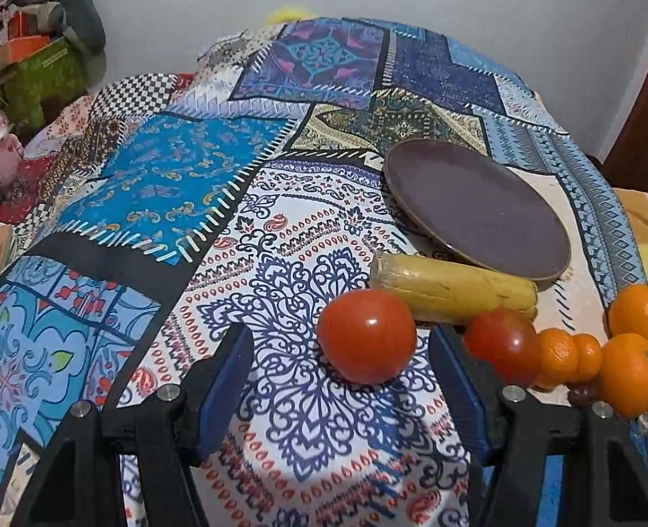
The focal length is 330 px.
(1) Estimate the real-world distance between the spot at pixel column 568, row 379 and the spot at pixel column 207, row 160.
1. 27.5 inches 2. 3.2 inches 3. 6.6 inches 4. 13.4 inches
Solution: 4.
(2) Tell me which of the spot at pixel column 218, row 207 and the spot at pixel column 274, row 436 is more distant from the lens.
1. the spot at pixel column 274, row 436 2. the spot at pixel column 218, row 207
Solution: 2.
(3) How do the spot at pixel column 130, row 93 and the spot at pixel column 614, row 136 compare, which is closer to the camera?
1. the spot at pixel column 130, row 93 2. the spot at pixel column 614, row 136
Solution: 1.
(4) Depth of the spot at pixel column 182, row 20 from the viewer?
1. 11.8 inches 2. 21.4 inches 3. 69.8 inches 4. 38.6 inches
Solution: 4.
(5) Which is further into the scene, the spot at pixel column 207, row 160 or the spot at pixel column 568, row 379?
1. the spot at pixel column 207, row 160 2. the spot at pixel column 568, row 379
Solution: 1.
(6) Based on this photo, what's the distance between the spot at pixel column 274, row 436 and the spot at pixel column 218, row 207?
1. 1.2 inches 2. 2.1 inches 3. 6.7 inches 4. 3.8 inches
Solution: 3.
